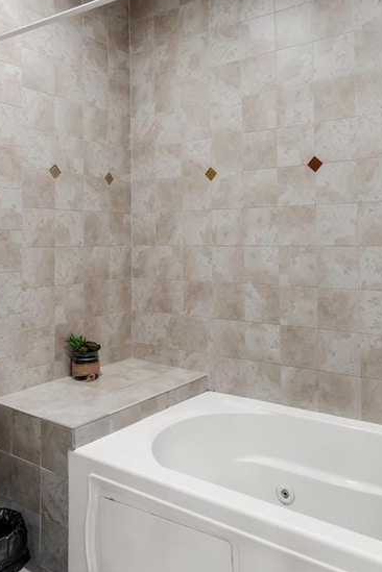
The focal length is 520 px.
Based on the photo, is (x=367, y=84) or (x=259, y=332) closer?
(x=367, y=84)

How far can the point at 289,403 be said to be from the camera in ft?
7.72

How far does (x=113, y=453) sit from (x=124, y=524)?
0.74ft

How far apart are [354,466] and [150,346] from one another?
1.17 meters

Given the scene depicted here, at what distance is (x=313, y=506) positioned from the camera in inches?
84.0

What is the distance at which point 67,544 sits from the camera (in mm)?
1945

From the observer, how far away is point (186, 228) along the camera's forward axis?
103 inches

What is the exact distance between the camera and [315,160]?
2191 millimetres

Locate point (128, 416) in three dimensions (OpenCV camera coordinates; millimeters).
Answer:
(-248, 514, 2110)

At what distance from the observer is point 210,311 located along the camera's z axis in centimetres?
257

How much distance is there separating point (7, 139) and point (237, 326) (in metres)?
1.33

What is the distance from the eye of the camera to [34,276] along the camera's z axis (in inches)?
92.5

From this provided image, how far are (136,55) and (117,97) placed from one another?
265 mm

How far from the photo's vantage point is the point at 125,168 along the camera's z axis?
9.17ft

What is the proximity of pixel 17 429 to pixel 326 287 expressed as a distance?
4.54 ft

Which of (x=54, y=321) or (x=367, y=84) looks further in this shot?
(x=54, y=321)

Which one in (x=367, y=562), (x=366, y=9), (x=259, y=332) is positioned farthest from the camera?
(x=259, y=332)

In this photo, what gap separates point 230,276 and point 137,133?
97 centimetres

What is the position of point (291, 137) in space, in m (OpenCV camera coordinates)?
(0.44, -0.66, 2.25)

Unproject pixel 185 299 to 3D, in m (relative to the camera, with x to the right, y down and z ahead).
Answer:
(-0.03, 0.06, 2.66)

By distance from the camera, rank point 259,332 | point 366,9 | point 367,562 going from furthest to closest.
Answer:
point 259,332, point 366,9, point 367,562

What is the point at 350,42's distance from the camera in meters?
2.07
